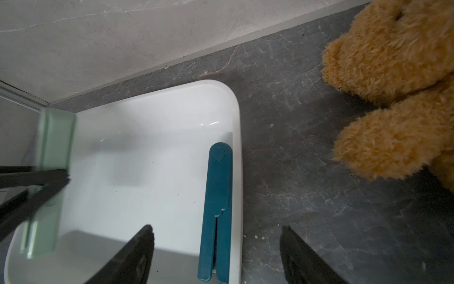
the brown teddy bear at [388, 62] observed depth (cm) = 13
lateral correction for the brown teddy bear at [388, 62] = right
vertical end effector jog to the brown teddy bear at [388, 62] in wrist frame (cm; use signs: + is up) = 8
